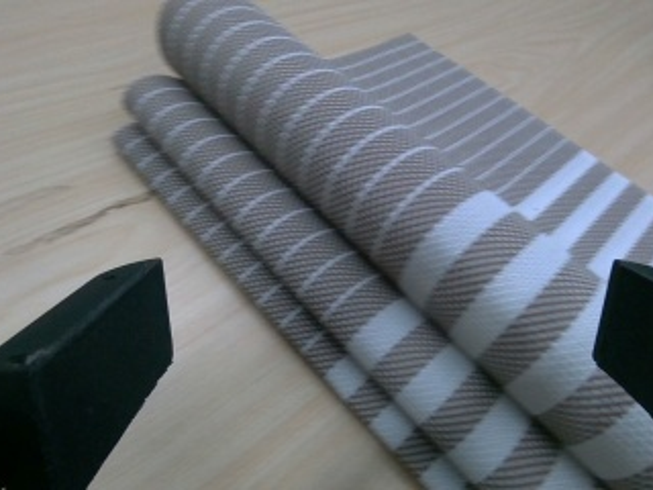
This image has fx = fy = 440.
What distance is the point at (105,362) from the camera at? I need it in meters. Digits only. 0.068
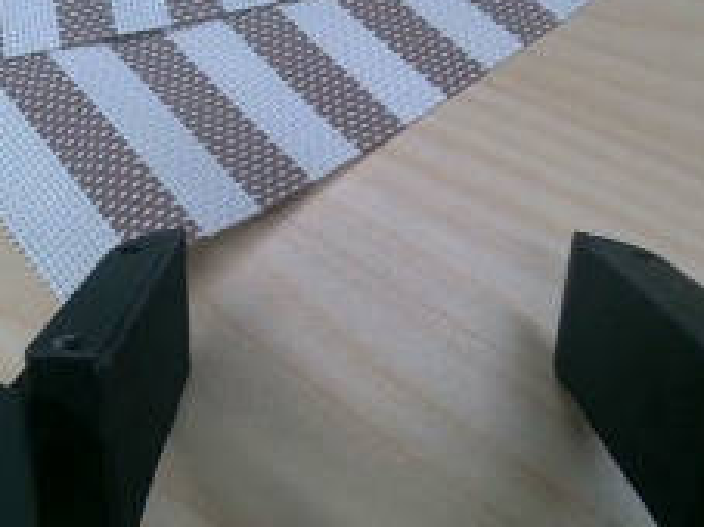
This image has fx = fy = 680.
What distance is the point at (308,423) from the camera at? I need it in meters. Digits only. 0.107
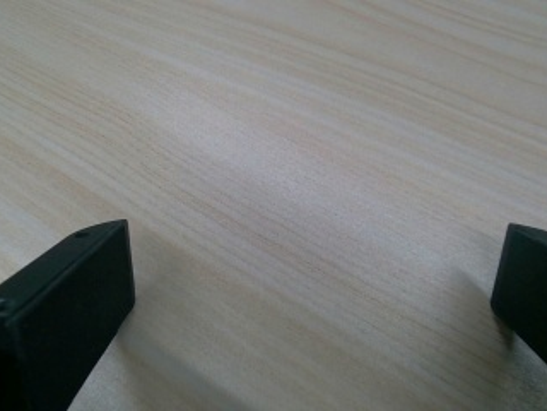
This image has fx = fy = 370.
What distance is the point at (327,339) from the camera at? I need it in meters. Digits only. 0.096
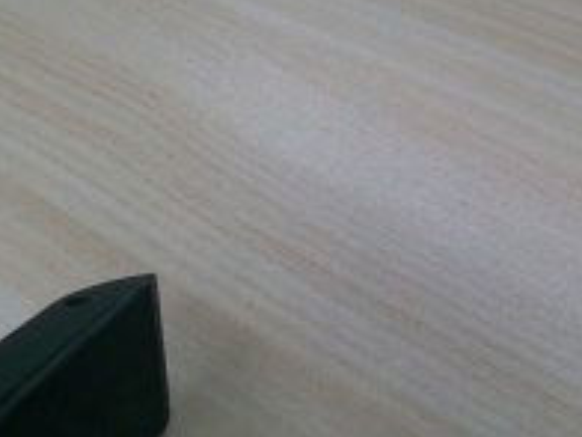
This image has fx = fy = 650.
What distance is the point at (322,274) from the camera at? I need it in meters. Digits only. 0.111
